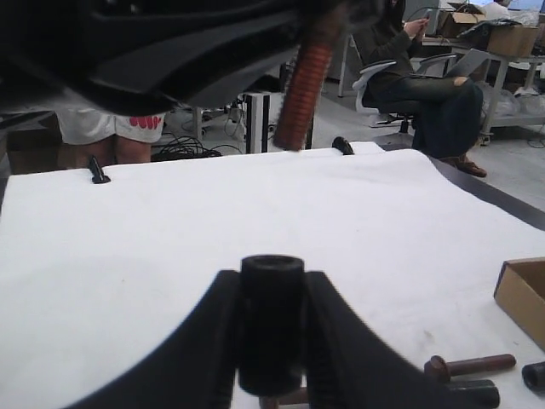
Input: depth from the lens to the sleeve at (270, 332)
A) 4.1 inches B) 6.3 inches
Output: A) 4.1 inches
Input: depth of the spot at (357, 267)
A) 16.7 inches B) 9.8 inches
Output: A) 16.7 inches
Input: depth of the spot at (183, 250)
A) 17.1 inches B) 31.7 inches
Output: A) 17.1 inches
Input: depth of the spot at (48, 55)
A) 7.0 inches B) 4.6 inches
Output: B) 4.6 inches
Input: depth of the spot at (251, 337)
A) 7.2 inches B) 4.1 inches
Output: B) 4.1 inches
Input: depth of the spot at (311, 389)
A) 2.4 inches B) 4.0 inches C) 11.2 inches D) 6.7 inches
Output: B) 4.0 inches
